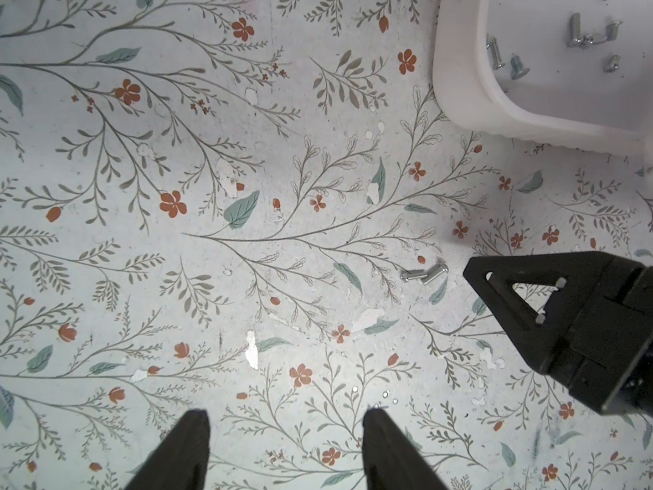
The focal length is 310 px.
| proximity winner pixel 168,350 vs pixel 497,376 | Pixel 168,350. |
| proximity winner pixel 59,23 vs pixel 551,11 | Pixel 59,23. |
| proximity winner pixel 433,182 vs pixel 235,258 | Pixel 235,258. |
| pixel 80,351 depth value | 20.2 centimeters. |
